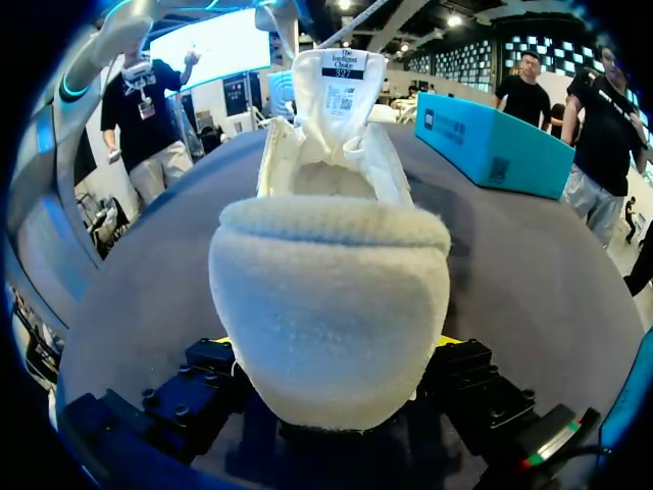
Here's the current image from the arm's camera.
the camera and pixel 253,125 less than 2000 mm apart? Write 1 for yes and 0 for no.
0
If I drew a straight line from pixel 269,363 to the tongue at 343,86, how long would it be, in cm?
18.3 cm
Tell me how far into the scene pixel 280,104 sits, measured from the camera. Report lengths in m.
2.423 m
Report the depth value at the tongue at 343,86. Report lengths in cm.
13.4 cm
